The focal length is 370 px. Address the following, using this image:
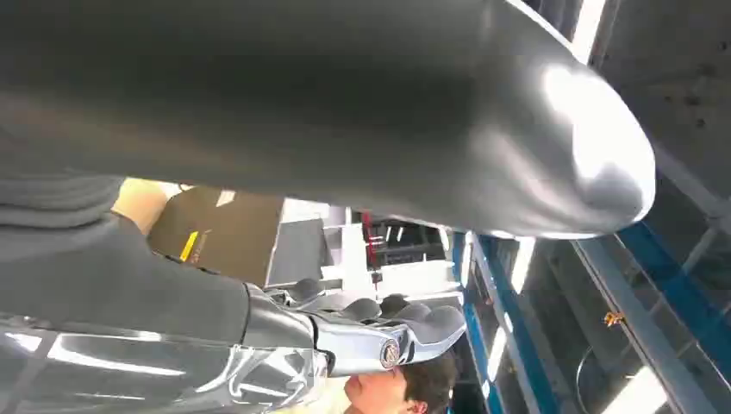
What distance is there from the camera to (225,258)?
454 mm

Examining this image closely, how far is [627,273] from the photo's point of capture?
257.4cm

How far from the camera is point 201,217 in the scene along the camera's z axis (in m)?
0.558

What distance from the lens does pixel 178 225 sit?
571 millimetres

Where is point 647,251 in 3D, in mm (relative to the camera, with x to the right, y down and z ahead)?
(1932, 287, 2531)

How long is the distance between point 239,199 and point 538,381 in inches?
180.12

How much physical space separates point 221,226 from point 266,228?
0.092m

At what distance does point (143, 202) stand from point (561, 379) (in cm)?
441.8

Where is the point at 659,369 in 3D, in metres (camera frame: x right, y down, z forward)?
(1.688, 0.922, 2.126)

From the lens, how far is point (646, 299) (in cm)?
245.9

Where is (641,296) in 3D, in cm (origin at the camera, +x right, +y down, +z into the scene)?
(185.6, 58.4, 248.4)

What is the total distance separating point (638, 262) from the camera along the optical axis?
2.501m

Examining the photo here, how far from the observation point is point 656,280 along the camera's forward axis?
2387 millimetres

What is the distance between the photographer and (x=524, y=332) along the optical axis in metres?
4.538

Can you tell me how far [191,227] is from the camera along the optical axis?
54.9 centimetres
